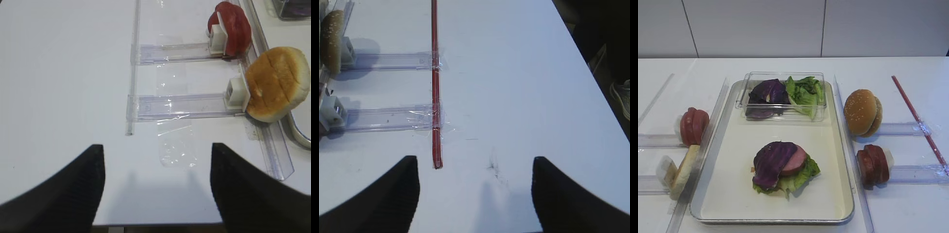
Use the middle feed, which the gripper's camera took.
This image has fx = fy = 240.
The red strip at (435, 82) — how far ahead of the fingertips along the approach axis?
Approx. 268 mm
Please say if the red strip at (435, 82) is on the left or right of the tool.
Left
